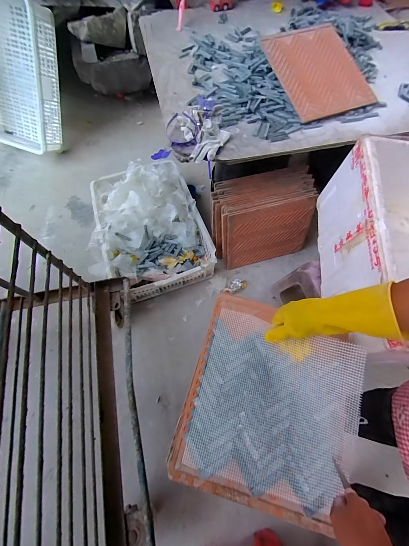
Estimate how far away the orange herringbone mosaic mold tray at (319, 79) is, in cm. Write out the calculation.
Edges: (261, 39), (377, 101)
True span ≈ 41.9 cm
Apparent span = √((377 - 261)² + (101 - 39)²) = 132 px
Focal length ≈ 250 px
Depth = focal length × true span / apparent span = 250 × 41.9 / 132 = 79.4 cm
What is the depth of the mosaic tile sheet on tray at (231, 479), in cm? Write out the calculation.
Edges: (272, 306), (212, 495)
True span ≈ 38.3 cm
Apparent span = √((272 - 212)² + (495 - 306)²) = 198 px
Depth = focal length × true span / apparent span = 250 × 38.3 / 198 = 48.4 cm
